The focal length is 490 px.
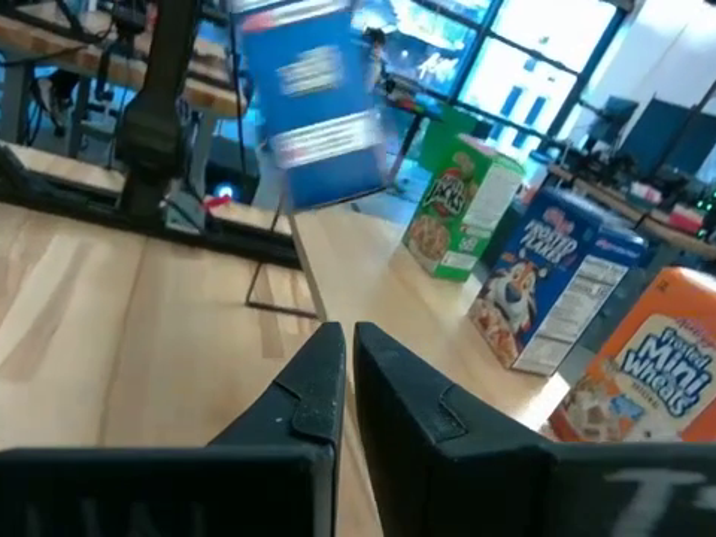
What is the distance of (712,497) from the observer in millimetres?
38

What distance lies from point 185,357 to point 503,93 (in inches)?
197.26

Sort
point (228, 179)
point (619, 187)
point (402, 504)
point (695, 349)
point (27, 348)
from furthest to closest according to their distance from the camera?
point (619, 187) > point (228, 179) > point (27, 348) > point (695, 349) > point (402, 504)

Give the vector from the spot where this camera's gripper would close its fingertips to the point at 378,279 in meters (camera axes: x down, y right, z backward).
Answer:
(-0.008, 0.016, -0.306)

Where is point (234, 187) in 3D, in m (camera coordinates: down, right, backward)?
(-0.357, -0.543, -2.088)

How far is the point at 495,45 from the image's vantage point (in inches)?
183.46

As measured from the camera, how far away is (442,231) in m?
0.462

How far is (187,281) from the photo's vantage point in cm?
56.2

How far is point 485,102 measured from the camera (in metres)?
4.870

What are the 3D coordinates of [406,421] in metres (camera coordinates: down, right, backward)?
(0.021, 0.007, -0.069)

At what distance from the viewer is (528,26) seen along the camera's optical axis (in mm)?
4620

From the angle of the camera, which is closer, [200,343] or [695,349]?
[695,349]

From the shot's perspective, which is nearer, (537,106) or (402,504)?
(402,504)

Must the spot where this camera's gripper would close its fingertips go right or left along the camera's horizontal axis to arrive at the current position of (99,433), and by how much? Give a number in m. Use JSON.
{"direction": "left", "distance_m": 0.194}

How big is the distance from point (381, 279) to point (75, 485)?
387 millimetres

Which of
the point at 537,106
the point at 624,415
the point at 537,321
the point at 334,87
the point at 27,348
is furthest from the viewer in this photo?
the point at 537,106

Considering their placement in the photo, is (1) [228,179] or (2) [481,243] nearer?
(2) [481,243]

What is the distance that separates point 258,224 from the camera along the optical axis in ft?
2.466

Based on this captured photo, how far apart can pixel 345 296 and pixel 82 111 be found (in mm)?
2811

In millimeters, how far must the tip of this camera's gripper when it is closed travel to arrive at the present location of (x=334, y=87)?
112

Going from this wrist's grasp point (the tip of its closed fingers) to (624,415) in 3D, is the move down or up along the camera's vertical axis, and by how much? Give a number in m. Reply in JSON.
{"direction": "down", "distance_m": 0.064}

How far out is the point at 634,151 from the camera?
3861mm

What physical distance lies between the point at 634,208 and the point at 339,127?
3830 millimetres

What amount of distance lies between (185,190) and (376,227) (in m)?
0.300

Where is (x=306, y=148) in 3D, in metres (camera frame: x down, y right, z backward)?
(-0.045, -0.020, -0.182)

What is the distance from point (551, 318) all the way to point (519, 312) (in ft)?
0.080

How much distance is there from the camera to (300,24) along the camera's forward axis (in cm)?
17.4
